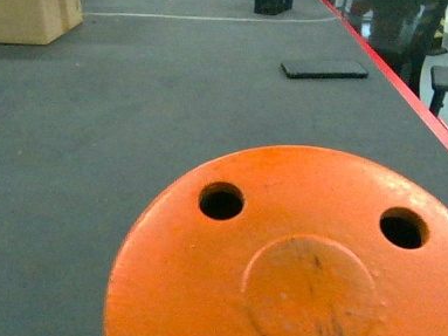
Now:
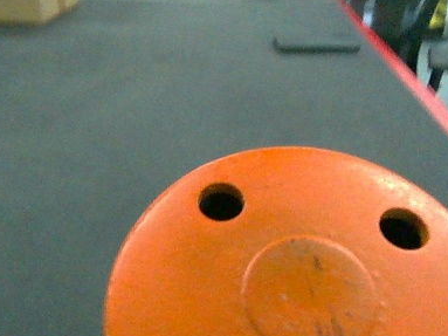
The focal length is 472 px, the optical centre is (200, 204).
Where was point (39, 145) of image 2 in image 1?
[47, 180]
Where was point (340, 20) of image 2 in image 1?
[347, 43]
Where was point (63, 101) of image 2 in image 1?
[71, 130]
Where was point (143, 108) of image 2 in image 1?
[152, 137]
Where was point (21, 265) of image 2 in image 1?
[34, 317]
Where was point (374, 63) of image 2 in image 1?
[383, 88]
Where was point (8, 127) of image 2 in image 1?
[15, 158]
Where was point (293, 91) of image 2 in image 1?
[303, 119]
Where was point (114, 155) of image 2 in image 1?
[125, 190]
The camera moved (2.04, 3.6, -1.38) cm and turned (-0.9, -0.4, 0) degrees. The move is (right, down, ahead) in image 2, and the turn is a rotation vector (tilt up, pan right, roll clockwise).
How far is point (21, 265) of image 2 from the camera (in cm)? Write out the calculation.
In image 1: (34, 317)
Lens distortion: small
With the camera's turn undone = (34, 317) rotated by (0.9, 0.4, 0) degrees = (38, 309)
Disparity in y = 309 - 265 = 44 px
Pixels from centre = 309 - 204 = 105 px
Depth = (focal length * move down - pixels from centre * move ahead) / disparity = (472 * 3.6 - 105 * (-1.38)) / 44 = (1699.2 - (-144.9)) / 44 = 1844.1 / 44 = 41.9 cm
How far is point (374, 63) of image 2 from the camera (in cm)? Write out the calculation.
In image 1: (383, 88)
Lens distortion: small
With the camera's turn undone = (383, 88) rotated by (0.9, 0.4, 0) degrees = (388, 80)
Disparity in y = 80 - 63 = 17 px
Pixels from centre = 80 - 204 = -124 px
Depth = (focal length * move down - pixels from centre * move ahead) / disparity = (472 * 3.6 - (-124) * (-1.38)) / 17 = (1699.2 - 171.12) / 17 = 1528.08 / 17 = 89.9 cm
